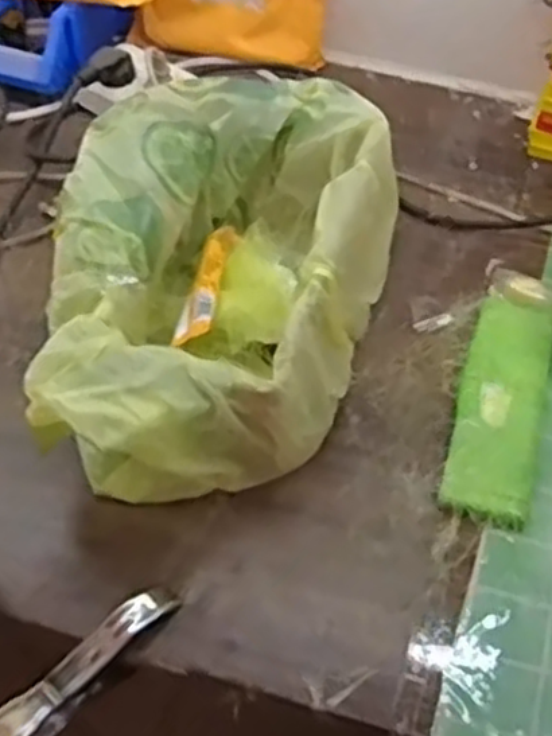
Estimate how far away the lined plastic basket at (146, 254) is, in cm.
60.5
